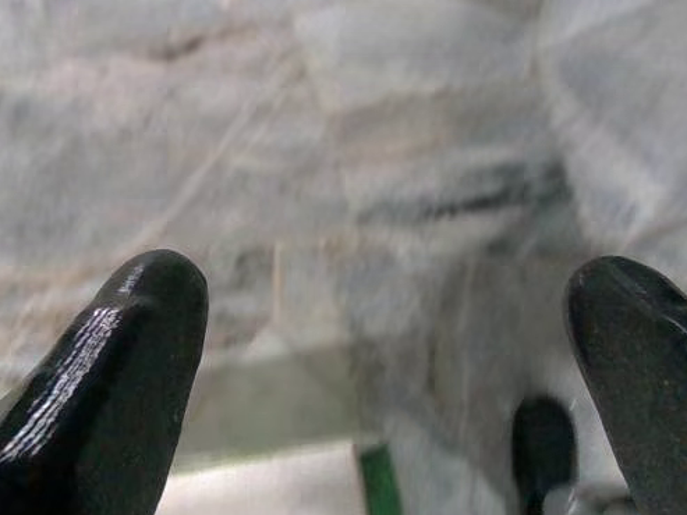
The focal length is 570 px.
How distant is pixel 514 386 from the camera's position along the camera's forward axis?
2.176 feet

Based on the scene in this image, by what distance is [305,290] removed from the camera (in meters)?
0.726

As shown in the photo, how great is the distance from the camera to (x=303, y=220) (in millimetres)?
738

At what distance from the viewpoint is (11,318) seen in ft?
2.676

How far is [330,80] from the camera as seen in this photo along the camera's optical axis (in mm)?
759

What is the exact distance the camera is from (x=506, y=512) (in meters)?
0.649

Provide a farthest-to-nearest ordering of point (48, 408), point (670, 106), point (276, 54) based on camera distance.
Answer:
point (276, 54)
point (670, 106)
point (48, 408)

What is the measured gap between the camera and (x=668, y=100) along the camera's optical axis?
2.214 feet

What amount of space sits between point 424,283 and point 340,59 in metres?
0.323

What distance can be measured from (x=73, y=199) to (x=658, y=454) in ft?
2.839

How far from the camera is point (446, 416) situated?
67.5 centimetres

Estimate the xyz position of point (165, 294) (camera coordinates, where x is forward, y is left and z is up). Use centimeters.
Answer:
(8.5, 2.6, -0.6)

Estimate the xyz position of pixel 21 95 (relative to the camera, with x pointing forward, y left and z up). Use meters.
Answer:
(0.856, 0.487, 0.246)

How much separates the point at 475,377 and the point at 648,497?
617mm

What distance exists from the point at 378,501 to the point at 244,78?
564mm

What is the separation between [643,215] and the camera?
2.167ft

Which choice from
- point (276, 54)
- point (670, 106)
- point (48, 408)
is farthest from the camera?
point (276, 54)

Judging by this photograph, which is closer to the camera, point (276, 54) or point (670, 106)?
point (670, 106)

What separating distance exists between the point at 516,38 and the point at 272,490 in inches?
23.94

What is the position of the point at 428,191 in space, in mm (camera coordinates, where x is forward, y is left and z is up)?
(711, -107, 82)

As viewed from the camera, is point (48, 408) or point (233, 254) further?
point (233, 254)

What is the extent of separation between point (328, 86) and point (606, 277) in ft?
2.325
